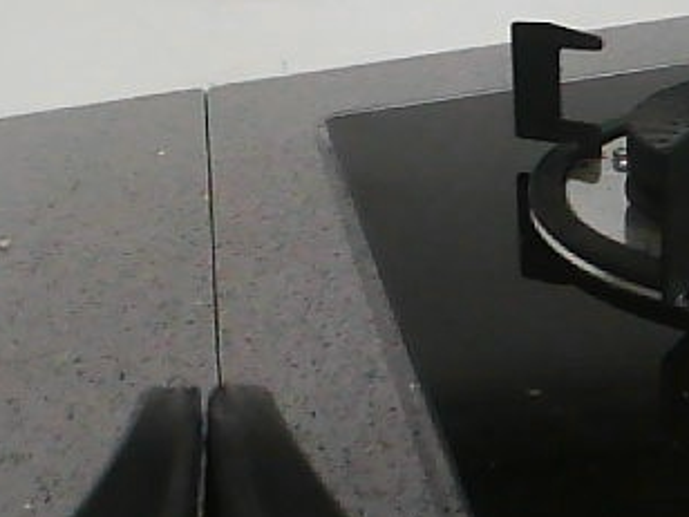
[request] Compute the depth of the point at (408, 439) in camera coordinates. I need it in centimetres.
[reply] 30.3
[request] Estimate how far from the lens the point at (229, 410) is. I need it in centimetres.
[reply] 11.1
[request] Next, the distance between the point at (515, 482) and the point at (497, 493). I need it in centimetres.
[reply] 0.6
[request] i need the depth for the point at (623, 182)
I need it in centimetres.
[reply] 40.5
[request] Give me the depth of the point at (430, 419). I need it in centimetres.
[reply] 31.1
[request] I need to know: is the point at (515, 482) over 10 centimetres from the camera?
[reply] Yes
